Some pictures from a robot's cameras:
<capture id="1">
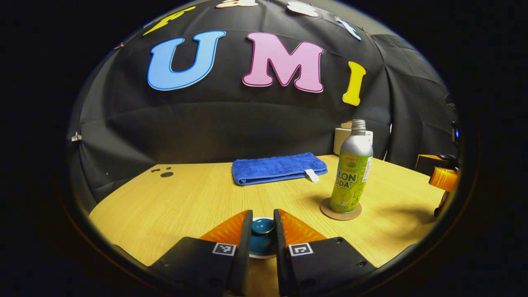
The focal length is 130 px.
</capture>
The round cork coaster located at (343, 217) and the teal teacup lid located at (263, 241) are 19 cm apart.
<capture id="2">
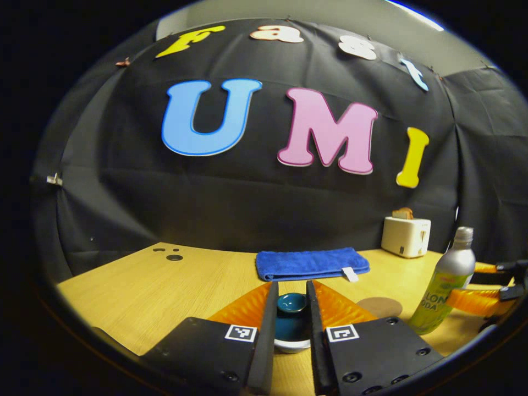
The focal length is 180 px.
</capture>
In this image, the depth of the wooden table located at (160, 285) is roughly 30 cm.
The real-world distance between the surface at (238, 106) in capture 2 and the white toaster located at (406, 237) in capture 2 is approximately 83 cm.
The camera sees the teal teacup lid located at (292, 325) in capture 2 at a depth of 9 cm.
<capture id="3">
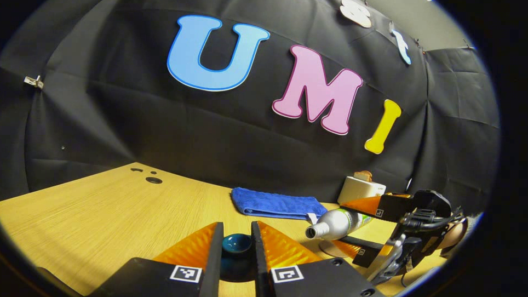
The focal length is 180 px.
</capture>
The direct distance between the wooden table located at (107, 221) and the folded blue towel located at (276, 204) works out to 47 cm.
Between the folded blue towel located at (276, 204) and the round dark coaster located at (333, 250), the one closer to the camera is the round dark coaster.
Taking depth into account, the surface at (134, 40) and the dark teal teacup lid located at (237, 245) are 76 cm apart.
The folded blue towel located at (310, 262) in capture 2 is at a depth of 46 cm.
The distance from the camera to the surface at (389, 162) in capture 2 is 59 cm.
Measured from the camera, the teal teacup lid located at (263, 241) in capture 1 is 9 cm away.
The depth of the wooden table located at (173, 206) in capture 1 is 22 cm.
